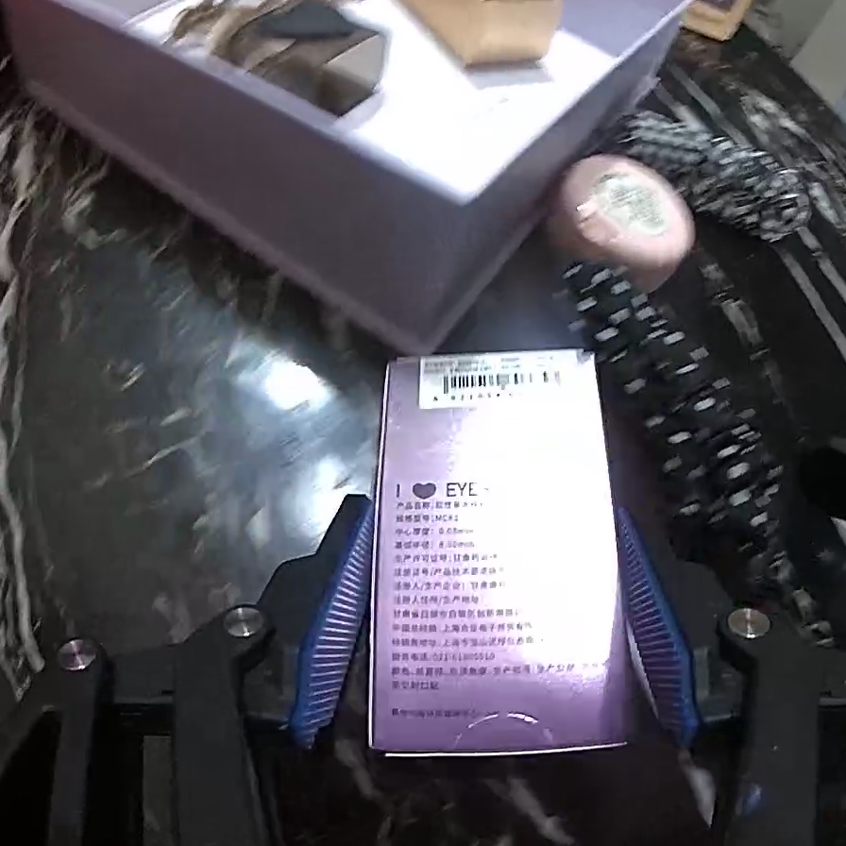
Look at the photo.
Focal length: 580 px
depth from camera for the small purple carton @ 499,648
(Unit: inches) Approximately 3.9 inches
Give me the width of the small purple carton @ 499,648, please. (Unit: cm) Approximately 4.8 centimeters
